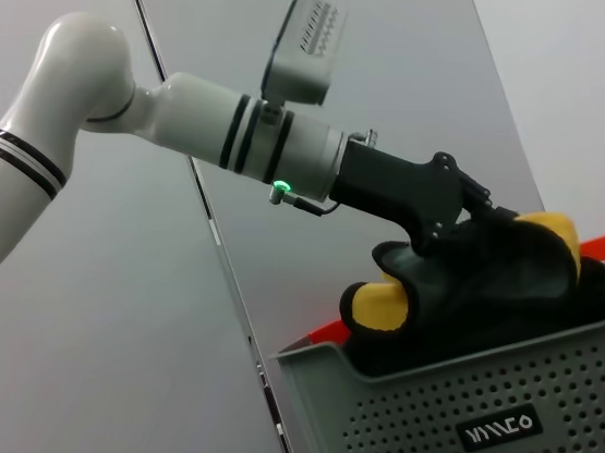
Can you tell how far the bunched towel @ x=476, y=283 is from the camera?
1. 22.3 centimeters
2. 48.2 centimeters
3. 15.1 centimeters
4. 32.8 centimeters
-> 2
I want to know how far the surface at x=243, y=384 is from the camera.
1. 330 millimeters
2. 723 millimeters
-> 2
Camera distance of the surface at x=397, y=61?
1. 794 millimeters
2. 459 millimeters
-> 1
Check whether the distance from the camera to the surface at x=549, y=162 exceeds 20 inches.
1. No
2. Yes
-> 2
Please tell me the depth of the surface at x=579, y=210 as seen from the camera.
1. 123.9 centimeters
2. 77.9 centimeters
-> 2
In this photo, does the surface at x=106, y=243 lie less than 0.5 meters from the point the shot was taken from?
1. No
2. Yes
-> 1
